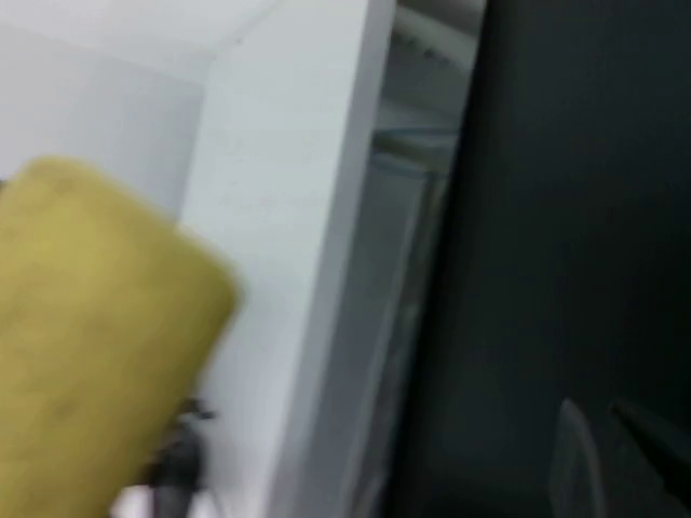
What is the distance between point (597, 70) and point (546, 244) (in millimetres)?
142

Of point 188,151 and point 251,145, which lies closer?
point 251,145

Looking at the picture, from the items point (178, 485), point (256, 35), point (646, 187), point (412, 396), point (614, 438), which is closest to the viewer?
point (614, 438)

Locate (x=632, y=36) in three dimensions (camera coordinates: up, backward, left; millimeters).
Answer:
(175, -496, -222)

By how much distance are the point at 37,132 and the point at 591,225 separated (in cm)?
108.4

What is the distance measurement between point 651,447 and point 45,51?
1.36 meters

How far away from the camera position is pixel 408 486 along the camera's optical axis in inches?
25.30

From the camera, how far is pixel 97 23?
1.14 m

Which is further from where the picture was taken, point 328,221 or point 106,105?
point 106,105

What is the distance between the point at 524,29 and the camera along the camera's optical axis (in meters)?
0.60

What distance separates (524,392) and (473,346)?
7.4 cm

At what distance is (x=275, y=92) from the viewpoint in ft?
2.94

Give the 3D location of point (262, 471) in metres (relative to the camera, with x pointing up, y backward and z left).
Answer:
(-0.216, -0.694, 0.079)

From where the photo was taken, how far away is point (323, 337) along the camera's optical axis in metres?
0.70

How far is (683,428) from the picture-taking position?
41.1 cm

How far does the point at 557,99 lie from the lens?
0.55 metres

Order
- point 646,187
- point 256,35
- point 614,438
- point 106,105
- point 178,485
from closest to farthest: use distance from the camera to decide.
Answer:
point 614,438, point 646,187, point 178,485, point 256,35, point 106,105

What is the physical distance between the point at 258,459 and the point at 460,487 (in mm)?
233

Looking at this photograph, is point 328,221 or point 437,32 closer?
point 328,221

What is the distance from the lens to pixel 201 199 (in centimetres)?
110.9

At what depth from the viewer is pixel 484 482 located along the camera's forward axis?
0.55 metres

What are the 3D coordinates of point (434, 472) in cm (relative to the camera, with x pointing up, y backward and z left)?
(-19.1, -61.2, -9.0)

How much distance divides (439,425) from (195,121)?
0.96 meters
